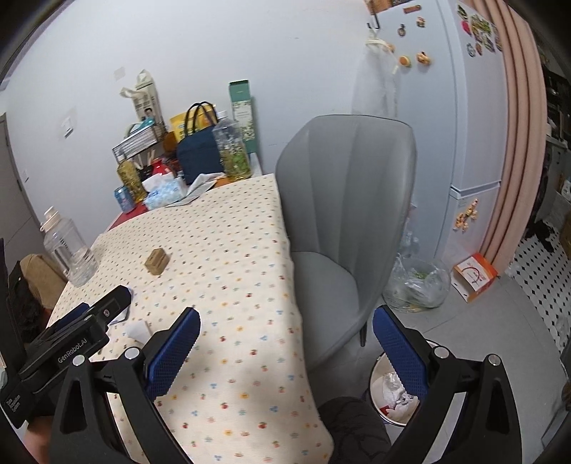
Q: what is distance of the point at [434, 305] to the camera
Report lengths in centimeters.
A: About 84.7 centimeters
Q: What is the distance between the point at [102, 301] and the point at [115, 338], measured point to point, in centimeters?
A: About 23.6 centimeters
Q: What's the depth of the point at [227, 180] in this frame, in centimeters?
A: About 71.4 centimeters
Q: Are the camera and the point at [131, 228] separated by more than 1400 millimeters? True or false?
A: False
